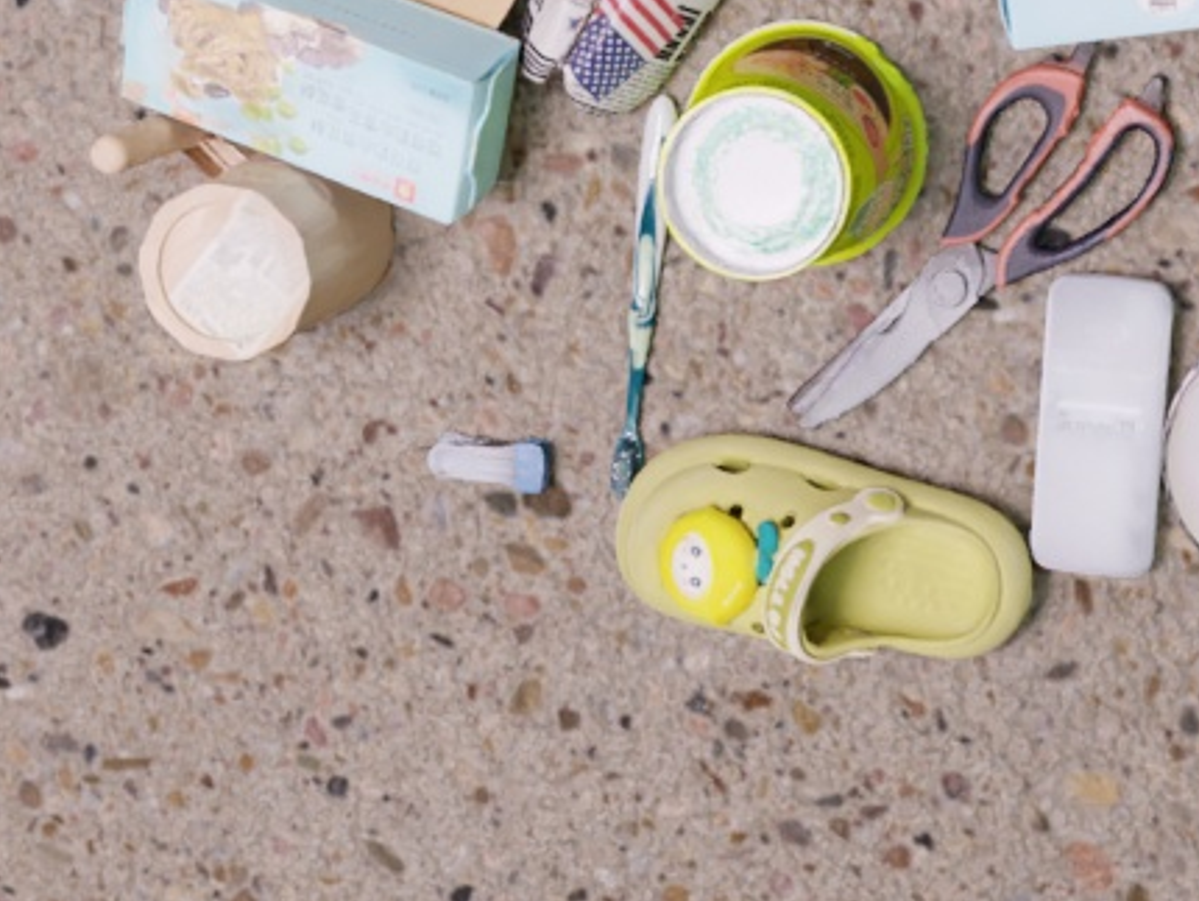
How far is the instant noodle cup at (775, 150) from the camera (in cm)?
108.9
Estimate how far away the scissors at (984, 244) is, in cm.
113.8
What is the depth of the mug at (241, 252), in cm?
114.8
